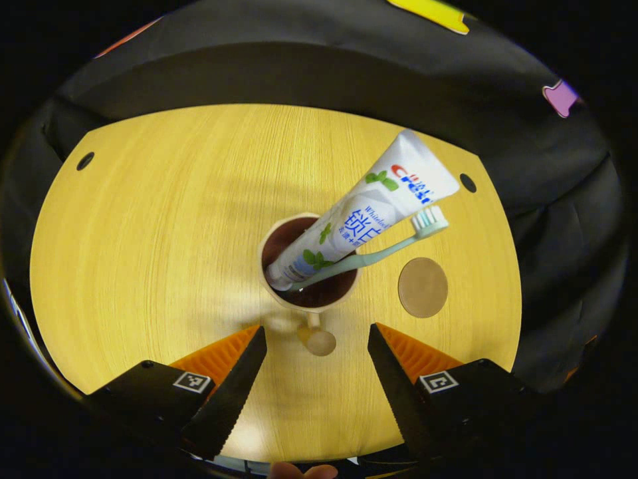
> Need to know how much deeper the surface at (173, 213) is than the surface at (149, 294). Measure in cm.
The depth of the surface at (173, 213) exceeds that of the surface at (149, 294) by 3.8 cm.
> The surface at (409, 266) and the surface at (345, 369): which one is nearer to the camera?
Between the surface at (409, 266) and the surface at (345, 369), the lens is nearest to the surface at (345, 369).
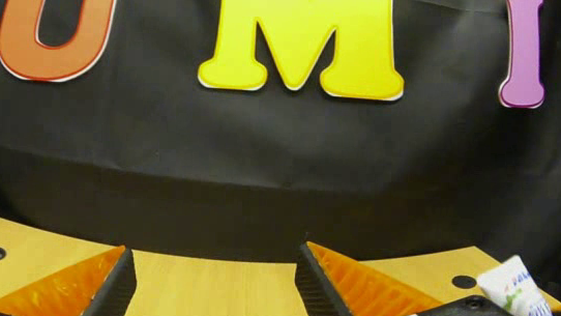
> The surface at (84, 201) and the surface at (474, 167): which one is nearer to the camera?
Between the surface at (84, 201) and the surface at (474, 167), the lens is nearest to the surface at (84, 201).
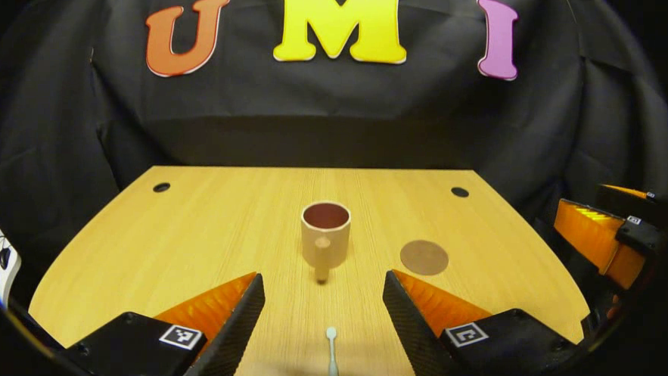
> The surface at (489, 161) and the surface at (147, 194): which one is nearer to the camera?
Between the surface at (489, 161) and the surface at (147, 194), the lens is nearest to the surface at (147, 194).
